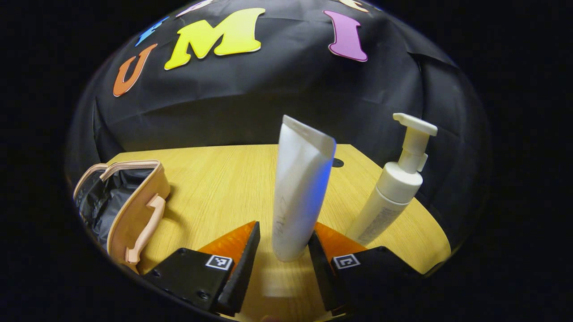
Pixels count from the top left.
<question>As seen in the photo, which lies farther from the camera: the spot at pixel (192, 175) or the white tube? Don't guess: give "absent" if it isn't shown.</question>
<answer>the spot at pixel (192, 175)</answer>
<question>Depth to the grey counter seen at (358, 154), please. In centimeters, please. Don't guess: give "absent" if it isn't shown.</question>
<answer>absent</answer>
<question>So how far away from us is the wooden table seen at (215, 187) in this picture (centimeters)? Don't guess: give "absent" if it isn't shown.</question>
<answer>about 24.5 cm</answer>
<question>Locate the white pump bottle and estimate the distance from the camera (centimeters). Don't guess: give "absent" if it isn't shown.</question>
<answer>(389, 196), 9.1 cm</answer>
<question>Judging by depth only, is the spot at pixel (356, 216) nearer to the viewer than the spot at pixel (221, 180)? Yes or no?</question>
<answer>yes</answer>
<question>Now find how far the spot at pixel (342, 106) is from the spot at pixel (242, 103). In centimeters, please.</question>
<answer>about 30.2 cm</answer>
